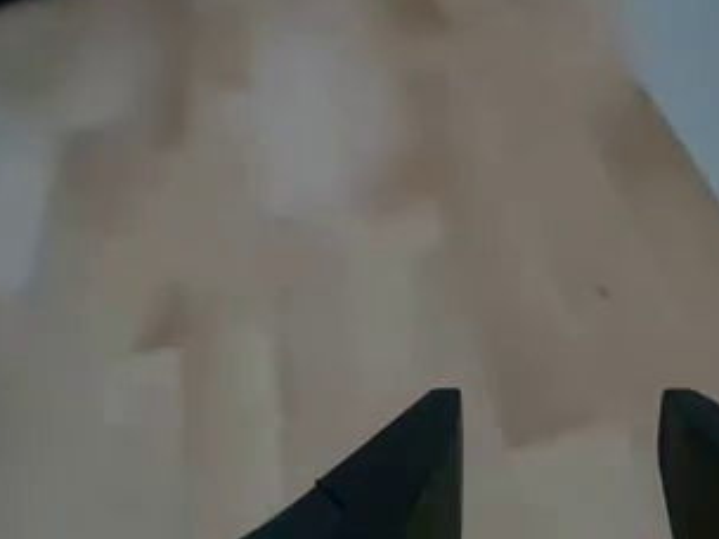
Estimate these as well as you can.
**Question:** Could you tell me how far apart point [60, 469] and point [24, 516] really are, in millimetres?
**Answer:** roughly 22mm

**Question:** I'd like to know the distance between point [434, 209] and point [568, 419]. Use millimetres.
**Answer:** It comes to 140mm.

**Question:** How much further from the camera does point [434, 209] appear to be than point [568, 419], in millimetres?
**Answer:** 101mm farther.

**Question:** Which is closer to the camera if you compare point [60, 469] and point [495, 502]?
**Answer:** Point [495, 502] is nearer the lens.

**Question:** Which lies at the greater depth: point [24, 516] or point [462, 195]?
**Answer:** That would be point [462, 195].

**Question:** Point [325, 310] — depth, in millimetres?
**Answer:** Estimated at 360mm.

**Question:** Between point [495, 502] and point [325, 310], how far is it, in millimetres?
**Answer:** About 127mm, straight-line.

